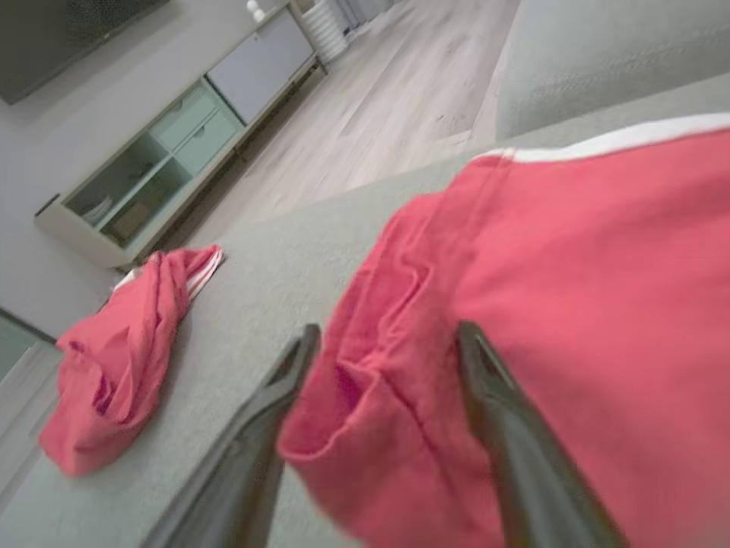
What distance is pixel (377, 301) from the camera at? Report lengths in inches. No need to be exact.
about 5 inches
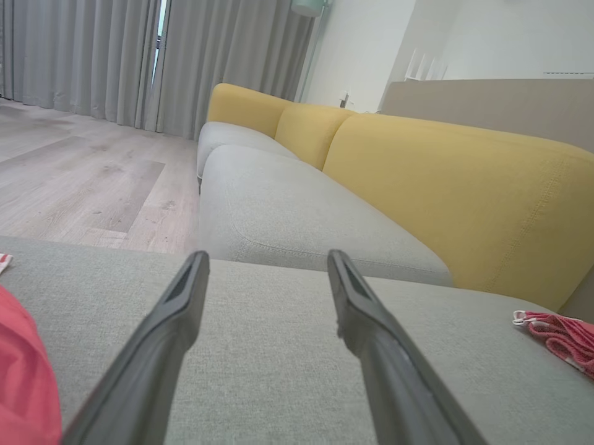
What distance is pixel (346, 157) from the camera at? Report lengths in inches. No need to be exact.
about 58 inches
